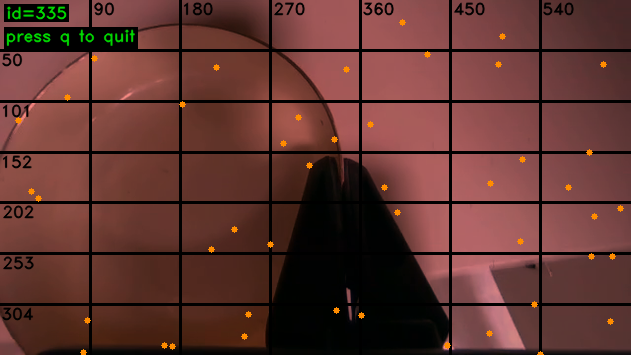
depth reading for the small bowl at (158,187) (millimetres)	157
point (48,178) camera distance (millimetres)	150
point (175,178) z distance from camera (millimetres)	157
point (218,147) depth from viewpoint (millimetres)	157
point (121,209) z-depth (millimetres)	156
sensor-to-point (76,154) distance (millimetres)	157
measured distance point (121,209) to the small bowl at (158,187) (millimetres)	20
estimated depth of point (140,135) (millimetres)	161
